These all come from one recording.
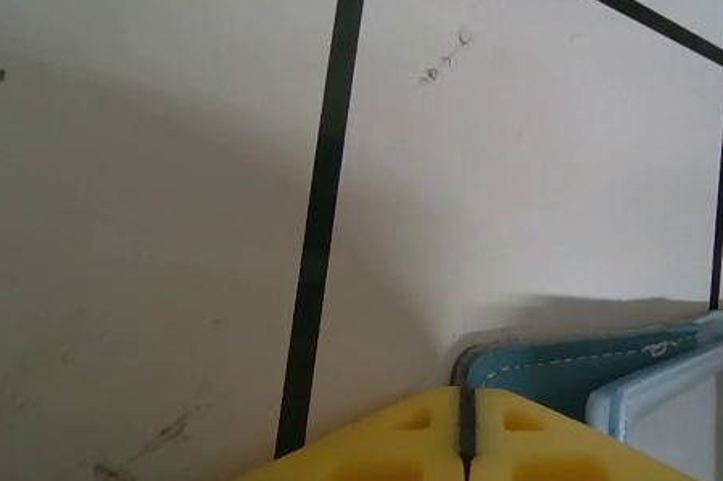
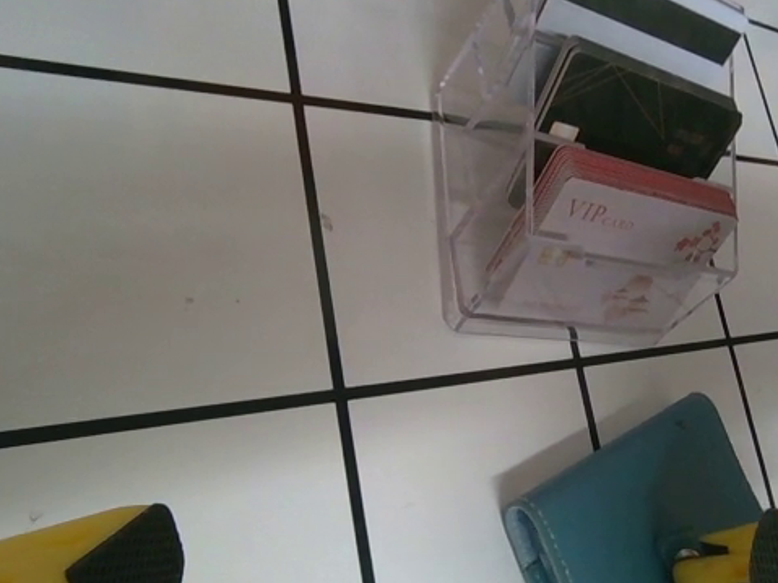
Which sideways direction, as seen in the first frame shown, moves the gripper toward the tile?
right
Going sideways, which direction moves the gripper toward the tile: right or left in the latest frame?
left
